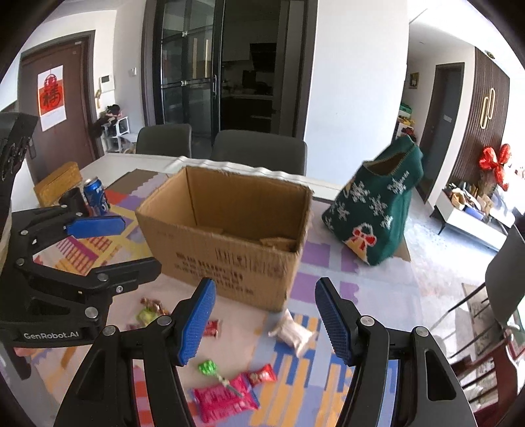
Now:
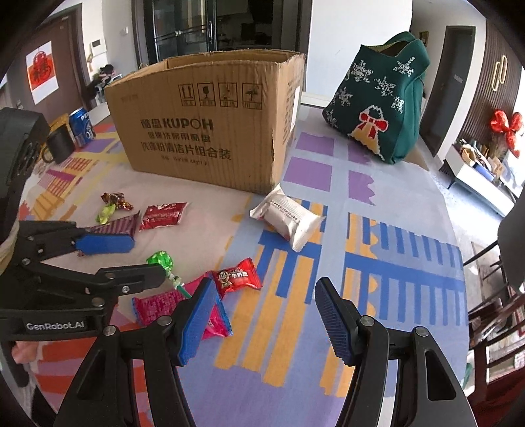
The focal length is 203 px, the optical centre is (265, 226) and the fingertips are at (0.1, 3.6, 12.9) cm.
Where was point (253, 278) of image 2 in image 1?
[271, 375]
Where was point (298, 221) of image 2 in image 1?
[300, 339]
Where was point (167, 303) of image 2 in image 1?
[218, 394]
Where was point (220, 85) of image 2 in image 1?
[251, 260]
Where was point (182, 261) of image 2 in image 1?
[222, 364]
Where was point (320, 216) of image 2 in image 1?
[315, 332]
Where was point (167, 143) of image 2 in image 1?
[200, 273]
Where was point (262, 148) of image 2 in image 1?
[278, 295]
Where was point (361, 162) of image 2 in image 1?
[351, 270]
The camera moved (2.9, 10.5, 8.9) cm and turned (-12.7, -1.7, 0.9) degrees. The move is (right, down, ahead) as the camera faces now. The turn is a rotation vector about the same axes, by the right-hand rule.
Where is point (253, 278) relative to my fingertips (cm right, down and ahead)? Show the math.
Same point in image 1: (271, 375)
Lens distortion: too large to triangulate
Estimated depth ≈ 16.7 cm
Right of the camera ≈ -1.1 cm
Down from the camera ≈ 4.4 cm
Offset = (right, down, depth) − fingertips = (-1.1, 4.4, 16.7) − (0.1, 3.6, 12.9) = (-1.2, 0.8, 3.8) cm
If I closed now, would that point be between the fingertips? no
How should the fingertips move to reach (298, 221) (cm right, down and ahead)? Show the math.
Same point in image 1: (300, 339)
Lens distortion: too large to triangulate
Estimated depth ≈ 18.7 cm
Right of the camera = (x − centre x) × depth / focal length = (298 − 265) × 18.7 / 203 = 3.0 cm
Down from the camera = (y − centre y) × depth / focal length = (221 − 226) × 18.7 / 203 = -0.5 cm
Offset = (right, down, depth) − fingertips = (3.0, -0.5, 18.7) − (0.1, 3.6, 12.9) = (2.9, -4.1, 5.8) cm
If I closed now, would that point be between the fingertips? no
